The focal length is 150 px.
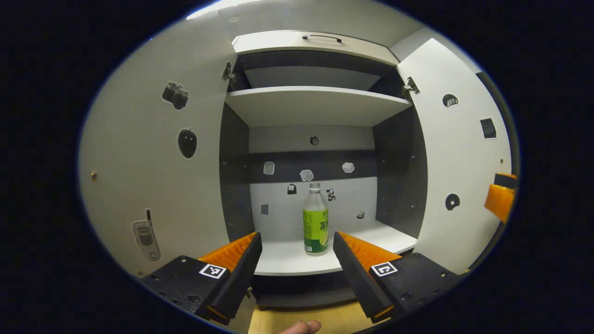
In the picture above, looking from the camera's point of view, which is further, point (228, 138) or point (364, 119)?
point (364, 119)

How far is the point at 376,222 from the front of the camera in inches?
19.34

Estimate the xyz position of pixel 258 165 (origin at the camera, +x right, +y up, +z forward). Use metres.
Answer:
(-0.133, 0.017, 0.507)

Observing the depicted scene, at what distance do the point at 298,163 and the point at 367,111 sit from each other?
0.998 ft

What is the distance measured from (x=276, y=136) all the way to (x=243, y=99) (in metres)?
0.229

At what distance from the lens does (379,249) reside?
0.306 ft

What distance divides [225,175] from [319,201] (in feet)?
0.715

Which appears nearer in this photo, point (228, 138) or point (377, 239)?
point (228, 138)

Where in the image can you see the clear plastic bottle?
[315,218]

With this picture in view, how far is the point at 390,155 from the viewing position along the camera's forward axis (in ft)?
1.415

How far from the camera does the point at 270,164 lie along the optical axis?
0.509 meters

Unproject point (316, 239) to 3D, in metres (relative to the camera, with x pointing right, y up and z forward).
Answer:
(0.046, -0.184, 0.311)

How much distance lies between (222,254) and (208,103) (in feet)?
0.785

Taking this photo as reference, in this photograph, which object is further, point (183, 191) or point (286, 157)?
point (286, 157)

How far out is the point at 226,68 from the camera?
0.725 ft

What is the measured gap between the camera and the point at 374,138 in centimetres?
52.4

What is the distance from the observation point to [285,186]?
51.0 centimetres

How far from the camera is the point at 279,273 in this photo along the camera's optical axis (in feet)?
0.802
